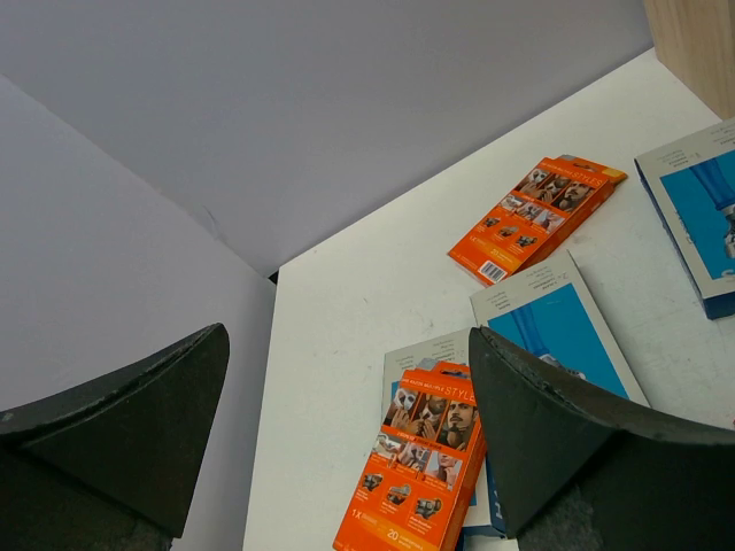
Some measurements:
1. Relative to the orange pack near (x=409, y=502), does the gripper go toward or away from it when sliding slightly left in the camera's view?
Away from
2. Is the orange pack near (x=409, y=502) in the direction the gripper goes when it moves right in the camera image?
Yes
